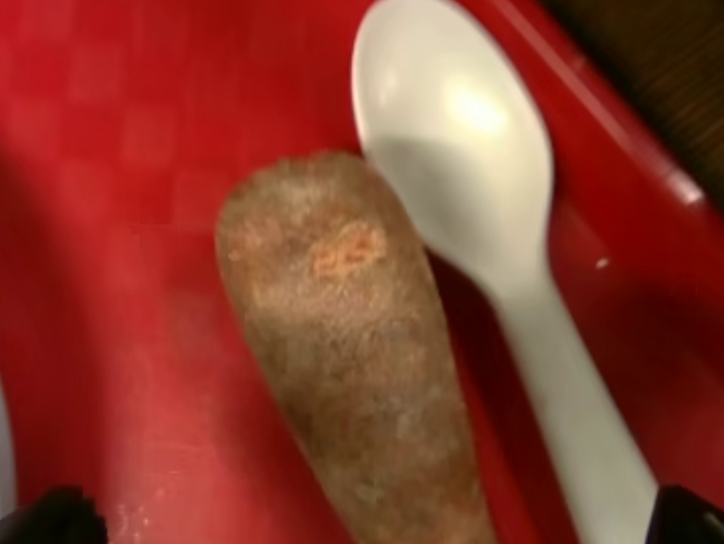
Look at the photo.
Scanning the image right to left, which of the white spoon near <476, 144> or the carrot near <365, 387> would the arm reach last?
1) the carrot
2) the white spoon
1
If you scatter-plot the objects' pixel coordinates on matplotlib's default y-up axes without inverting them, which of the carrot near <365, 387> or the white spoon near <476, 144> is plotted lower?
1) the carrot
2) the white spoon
2
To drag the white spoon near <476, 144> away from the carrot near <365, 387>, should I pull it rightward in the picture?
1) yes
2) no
1
